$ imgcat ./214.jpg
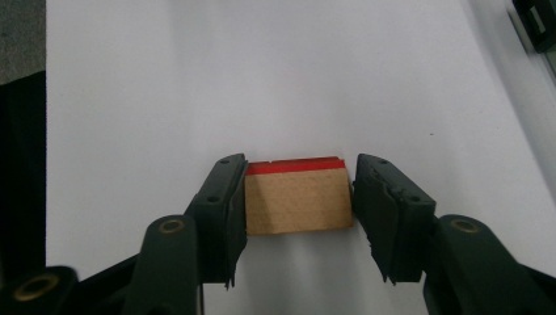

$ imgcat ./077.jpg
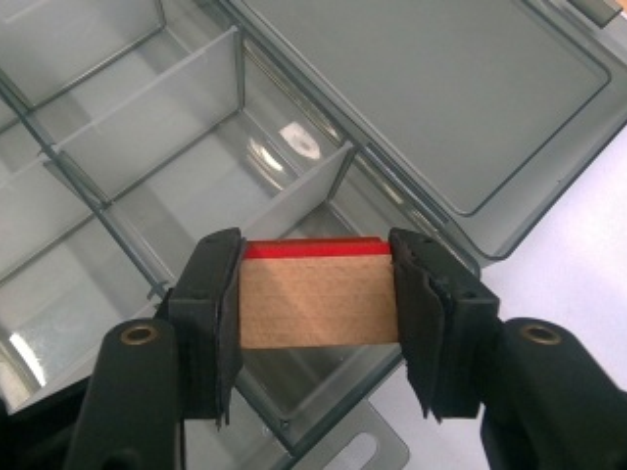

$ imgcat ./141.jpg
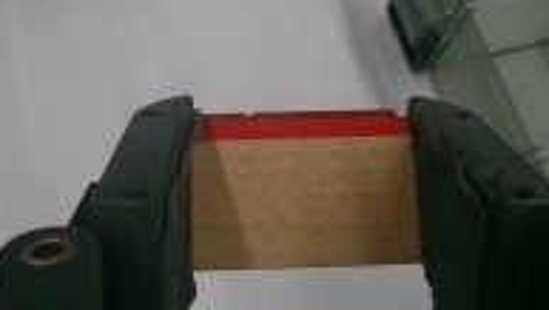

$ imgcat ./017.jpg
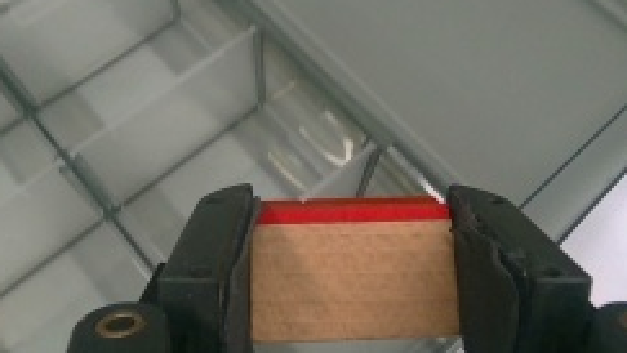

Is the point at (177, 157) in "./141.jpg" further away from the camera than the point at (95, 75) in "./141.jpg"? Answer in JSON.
{"answer": false}
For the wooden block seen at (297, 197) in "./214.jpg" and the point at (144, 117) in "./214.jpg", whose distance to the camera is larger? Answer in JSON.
{"answer": "point at (144, 117) in \"./214.jpg\""}
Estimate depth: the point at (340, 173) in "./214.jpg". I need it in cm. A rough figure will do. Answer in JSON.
{"answer_cm": 10}
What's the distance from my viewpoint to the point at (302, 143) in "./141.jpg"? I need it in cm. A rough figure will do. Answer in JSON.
{"answer_cm": 8}
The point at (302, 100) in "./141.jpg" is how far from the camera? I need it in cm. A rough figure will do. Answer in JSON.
{"answer_cm": 21}
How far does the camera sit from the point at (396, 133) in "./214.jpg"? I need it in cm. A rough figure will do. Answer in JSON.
{"answer_cm": 12}
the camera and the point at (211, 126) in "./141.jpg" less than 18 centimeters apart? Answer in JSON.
{"answer": true}
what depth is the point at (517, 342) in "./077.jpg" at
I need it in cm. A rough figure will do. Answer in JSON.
{"answer_cm": 6}
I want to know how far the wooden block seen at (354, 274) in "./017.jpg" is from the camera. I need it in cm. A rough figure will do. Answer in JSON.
{"answer_cm": 8}
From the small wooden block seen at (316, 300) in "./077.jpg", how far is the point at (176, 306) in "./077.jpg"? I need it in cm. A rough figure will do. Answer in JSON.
{"answer_cm": 3}
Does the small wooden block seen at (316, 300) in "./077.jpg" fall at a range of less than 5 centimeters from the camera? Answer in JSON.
{"answer": false}
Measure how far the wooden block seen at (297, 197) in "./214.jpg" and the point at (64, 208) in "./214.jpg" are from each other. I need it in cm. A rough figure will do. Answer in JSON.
{"answer_cm": 9}
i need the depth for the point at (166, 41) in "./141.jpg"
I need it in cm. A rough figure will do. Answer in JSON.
{"answer_cm": 21}
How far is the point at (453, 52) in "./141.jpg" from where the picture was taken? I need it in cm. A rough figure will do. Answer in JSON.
{"answer_cm": 19}
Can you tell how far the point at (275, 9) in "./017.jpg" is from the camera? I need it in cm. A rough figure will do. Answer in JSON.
{"answer_cm": 20}
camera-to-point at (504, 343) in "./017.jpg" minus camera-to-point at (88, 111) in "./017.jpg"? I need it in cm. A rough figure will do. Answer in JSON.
{"answer_cm": -12}
